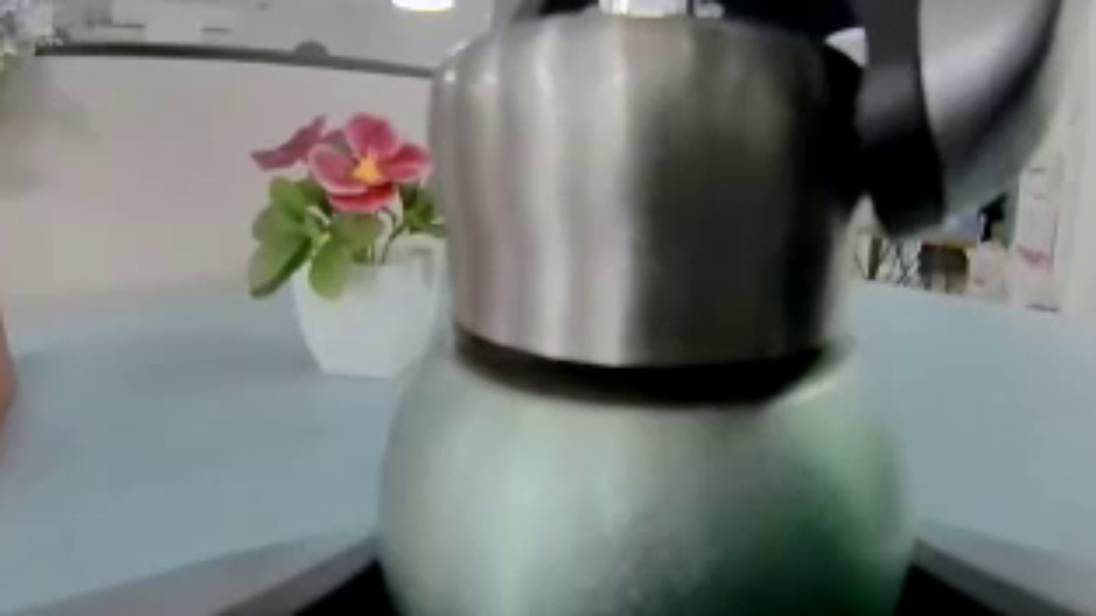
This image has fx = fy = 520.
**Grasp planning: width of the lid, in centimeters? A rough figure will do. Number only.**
6

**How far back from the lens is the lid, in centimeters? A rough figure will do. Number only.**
6

